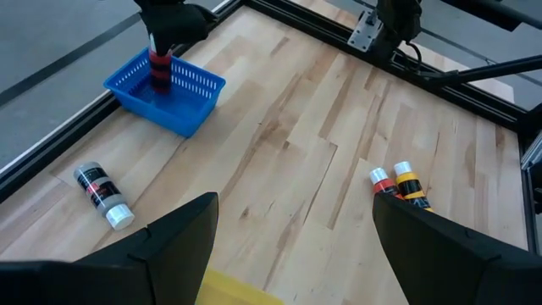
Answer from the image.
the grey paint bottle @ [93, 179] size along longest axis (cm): 10.2
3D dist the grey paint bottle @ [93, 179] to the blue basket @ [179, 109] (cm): 18.0
